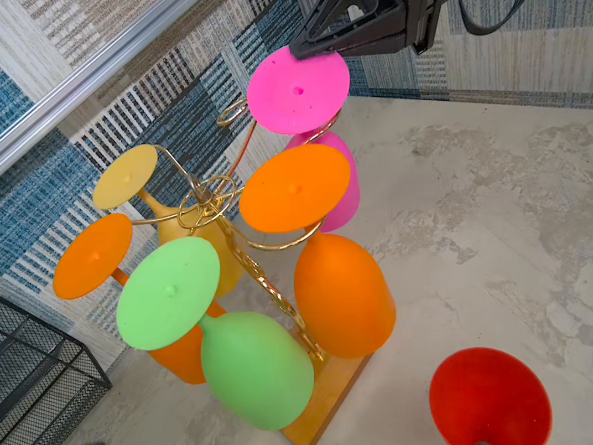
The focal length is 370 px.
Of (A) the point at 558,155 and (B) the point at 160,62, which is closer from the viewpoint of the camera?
(A) the point at 558,155

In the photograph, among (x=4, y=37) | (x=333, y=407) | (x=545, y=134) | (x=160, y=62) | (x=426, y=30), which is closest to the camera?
(x=426, y=30)

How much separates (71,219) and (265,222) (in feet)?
1.74

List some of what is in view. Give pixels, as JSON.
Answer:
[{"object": "pink wine glass", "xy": [297, 89]}, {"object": "wine glass rack", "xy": [201, 201]}, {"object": "red glass", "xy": [489, 396]}]

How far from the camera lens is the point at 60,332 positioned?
59.0 cm

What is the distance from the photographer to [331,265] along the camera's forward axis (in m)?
0.28

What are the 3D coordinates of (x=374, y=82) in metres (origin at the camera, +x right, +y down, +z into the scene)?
(0.186, -0.313, 0.935)

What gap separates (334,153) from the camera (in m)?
0.25

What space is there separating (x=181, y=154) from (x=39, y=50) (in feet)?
0.88

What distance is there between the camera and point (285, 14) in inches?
33.43

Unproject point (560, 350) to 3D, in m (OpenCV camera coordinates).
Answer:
(0.302, 0.138, 0.429)

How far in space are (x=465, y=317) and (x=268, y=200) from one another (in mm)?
370

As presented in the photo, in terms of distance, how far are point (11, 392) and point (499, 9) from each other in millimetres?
984

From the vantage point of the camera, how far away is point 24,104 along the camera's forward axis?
21.20 inches

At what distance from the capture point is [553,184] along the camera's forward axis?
0.57m

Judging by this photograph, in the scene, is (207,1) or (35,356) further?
(207,1)

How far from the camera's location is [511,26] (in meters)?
0.67

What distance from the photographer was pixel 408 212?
2.113 feet
